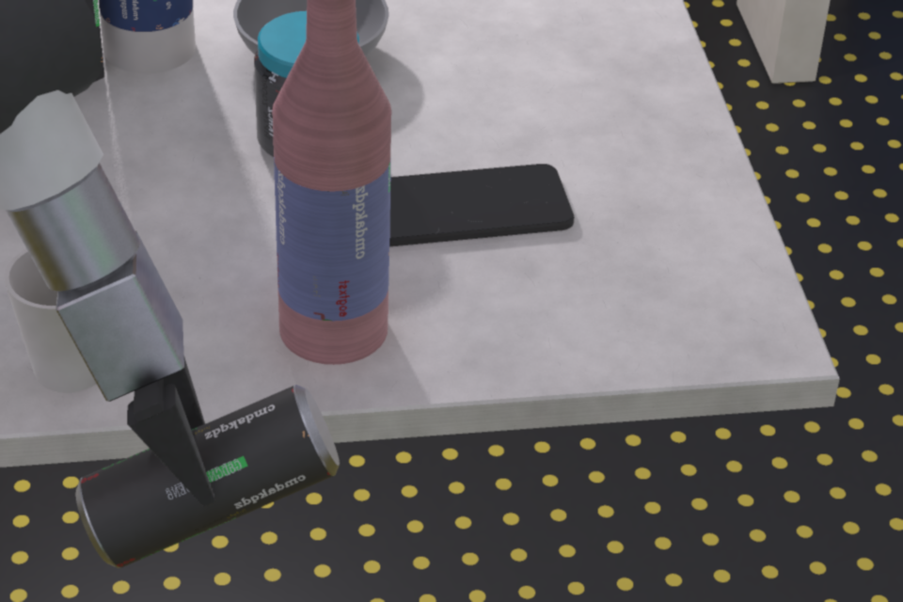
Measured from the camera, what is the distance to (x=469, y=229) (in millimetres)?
1473

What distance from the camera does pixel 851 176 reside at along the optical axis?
288.9 centimetres

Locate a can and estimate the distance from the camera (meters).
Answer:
(236,468), 1.048 meters

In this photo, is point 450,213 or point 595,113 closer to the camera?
point 450,213

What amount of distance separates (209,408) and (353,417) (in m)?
0.096

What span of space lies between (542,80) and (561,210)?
0.597 ft

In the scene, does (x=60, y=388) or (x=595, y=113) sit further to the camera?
(x=595, y=113)

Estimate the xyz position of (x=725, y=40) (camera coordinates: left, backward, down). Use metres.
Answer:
(-0.432, -3.147, -0.409)

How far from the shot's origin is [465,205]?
1.495 m

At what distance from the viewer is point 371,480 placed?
7.867 ft

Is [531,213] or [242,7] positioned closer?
[531,213]

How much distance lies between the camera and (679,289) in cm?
144.3

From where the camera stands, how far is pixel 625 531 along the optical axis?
7.703ft

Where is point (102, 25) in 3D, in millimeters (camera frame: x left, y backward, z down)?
(282, -1620, -223)

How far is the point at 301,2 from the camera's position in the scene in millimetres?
1677

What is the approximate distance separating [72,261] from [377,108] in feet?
1.051

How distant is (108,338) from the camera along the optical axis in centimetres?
100.1

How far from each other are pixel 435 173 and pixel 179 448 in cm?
55.3
